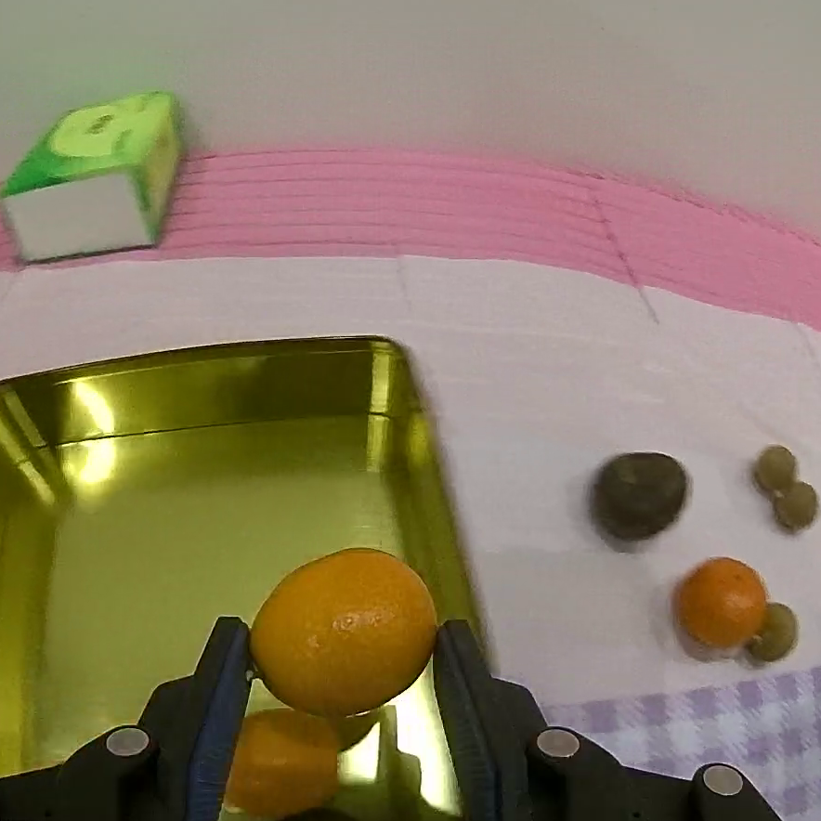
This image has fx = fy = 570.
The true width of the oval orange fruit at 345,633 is 3.8 centimetres.
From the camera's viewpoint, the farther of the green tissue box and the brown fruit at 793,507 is the green tissue box.
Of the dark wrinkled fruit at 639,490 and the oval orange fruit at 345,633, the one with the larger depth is the dark wrinkled fruit.
